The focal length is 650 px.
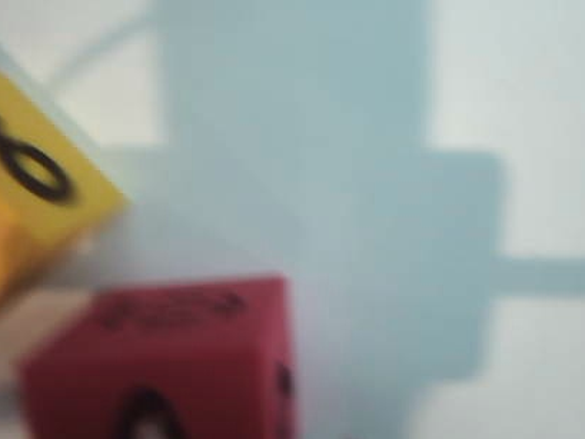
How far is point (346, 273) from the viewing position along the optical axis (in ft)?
0.594

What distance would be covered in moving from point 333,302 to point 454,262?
0.115 ft

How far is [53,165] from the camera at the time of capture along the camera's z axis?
0.160 meters

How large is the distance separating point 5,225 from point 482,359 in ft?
0.422

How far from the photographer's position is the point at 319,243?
0.180 m

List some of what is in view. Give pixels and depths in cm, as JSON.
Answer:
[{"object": "pink-red block", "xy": [165, 392], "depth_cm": 13.0}]

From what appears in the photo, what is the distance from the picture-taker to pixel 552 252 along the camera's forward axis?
0.176 meters

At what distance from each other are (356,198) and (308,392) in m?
0.059

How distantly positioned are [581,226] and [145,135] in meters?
0.120

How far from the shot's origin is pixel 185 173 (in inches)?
7.02

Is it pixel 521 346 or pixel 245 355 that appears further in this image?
pixel 521 346

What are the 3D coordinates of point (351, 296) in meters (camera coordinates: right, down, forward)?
(0.016, 0.022, 0.183)

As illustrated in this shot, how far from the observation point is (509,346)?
0.599 feet

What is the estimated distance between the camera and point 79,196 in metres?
0.159

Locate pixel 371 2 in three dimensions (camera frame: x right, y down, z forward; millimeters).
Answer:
(20, -56, 166)

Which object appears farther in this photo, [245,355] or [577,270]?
[577,270]

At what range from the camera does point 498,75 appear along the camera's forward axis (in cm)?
16.7
